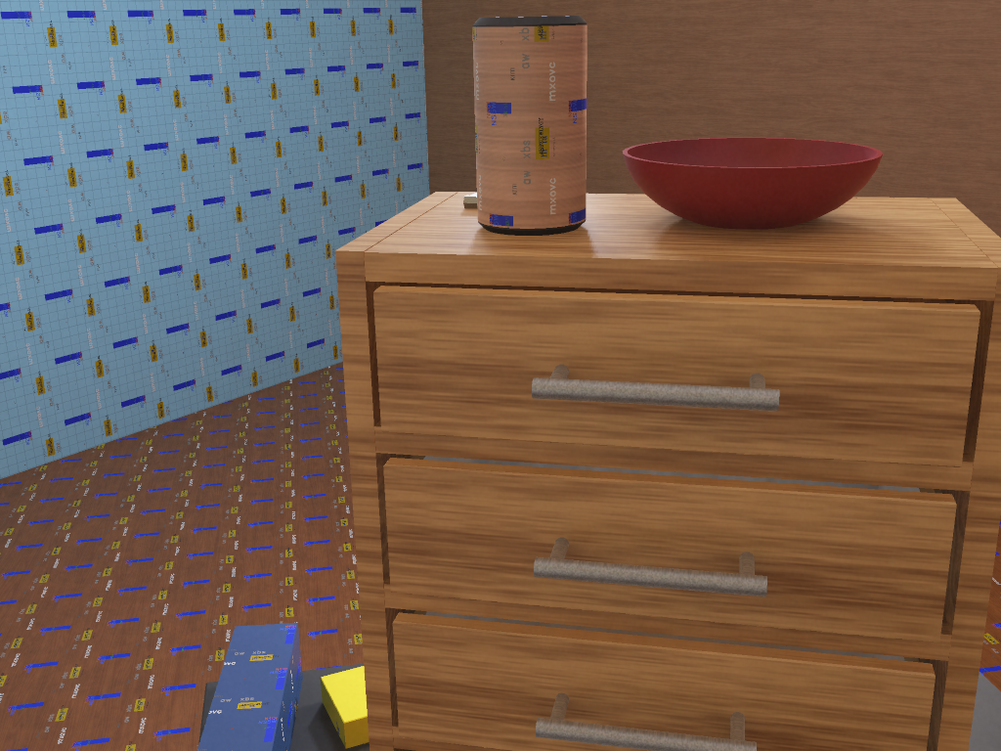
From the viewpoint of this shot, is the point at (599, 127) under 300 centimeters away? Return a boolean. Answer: False
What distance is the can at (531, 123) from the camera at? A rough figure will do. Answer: 61 centimeters
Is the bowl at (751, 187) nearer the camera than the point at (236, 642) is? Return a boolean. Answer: True
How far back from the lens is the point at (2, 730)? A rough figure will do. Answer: 258 centimeters
